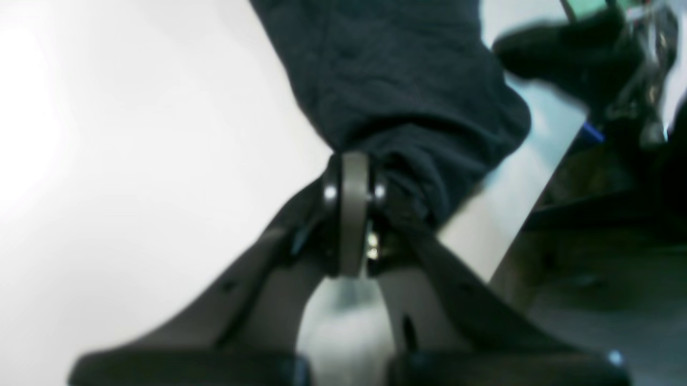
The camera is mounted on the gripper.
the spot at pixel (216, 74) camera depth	152 millimeters.
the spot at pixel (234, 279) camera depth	64 millimeters.
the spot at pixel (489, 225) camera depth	243 millimeters.
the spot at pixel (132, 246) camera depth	124 millimeters.
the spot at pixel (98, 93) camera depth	126 millimeters.
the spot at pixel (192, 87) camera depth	145 millimeters.
